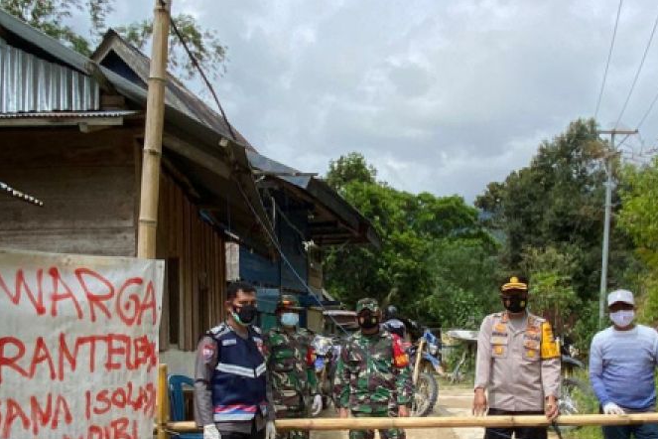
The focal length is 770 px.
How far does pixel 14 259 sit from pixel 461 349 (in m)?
20.1

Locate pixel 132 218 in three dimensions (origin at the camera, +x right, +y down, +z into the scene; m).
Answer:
(-1.65, -0.01, 6.58)

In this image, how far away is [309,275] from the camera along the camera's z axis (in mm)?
17178

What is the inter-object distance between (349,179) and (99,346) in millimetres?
32730

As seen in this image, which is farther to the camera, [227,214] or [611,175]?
[611,175]

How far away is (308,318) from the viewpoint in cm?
1736

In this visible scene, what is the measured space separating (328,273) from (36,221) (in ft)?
83.1

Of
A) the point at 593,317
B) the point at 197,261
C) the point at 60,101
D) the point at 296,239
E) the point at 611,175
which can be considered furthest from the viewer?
the point at 611,175

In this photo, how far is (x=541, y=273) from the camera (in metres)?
25.6

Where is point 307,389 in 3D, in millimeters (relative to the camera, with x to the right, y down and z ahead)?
(-190, 1502, 6819)

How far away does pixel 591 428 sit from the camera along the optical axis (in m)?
9.54

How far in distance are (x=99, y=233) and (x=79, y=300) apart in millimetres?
2434

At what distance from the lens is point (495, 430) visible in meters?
5.58

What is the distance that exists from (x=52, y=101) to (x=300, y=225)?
8002 millimetres

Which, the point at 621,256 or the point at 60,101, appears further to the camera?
the point at 621,256

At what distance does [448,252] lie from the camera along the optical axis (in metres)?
32.4

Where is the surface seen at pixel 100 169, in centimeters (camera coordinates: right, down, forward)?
(-193, -42, 661)

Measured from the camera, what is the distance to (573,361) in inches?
529

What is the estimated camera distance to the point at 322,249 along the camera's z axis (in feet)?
65.8

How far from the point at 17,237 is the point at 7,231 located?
0.12 metres

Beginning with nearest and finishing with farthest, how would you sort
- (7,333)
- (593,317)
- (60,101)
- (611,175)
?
(7,333) → (60,101) → (593,317) → (611,175)

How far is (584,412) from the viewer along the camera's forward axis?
34.9 ft

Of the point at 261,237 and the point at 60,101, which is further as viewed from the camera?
the point at 261,237
